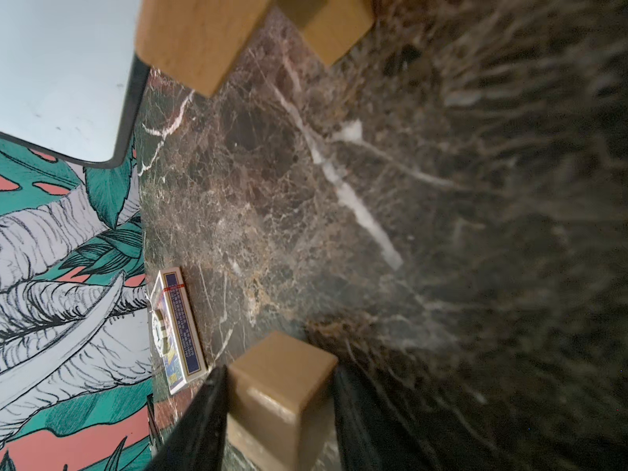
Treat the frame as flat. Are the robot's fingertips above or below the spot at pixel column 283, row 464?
above
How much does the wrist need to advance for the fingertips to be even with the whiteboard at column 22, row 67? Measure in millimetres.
42 millimetres
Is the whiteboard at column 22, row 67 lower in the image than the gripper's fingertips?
no
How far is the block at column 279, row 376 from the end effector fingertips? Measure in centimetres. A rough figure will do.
1 centimetre
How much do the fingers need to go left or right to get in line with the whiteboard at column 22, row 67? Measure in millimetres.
left: 87 millimetres
